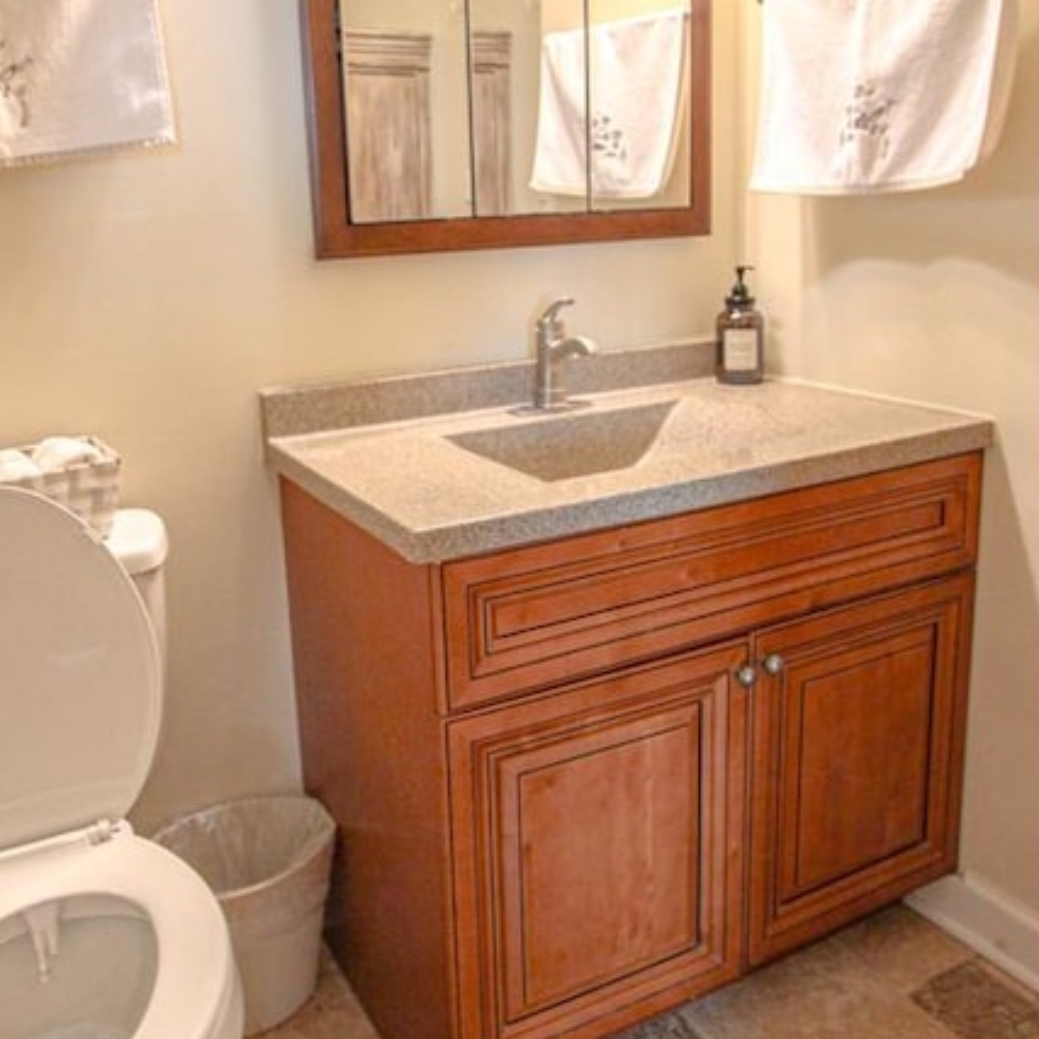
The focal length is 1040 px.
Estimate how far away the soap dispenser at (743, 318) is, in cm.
197.0
